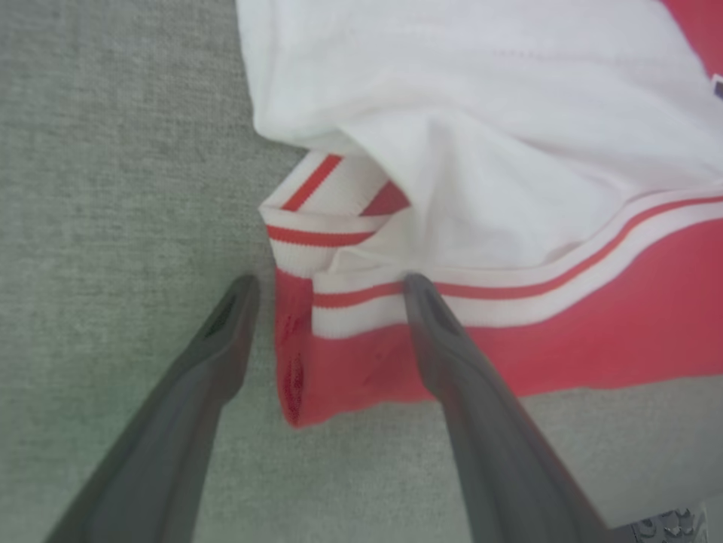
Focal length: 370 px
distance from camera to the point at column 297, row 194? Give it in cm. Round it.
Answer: 10 cm
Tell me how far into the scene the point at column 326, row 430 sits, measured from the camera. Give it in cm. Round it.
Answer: 11 cm
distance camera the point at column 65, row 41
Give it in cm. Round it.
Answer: 8 cm
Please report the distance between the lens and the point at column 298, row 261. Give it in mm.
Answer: 99 mm
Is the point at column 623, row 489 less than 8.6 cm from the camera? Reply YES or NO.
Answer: NO
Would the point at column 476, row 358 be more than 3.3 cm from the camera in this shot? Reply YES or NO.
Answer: YES
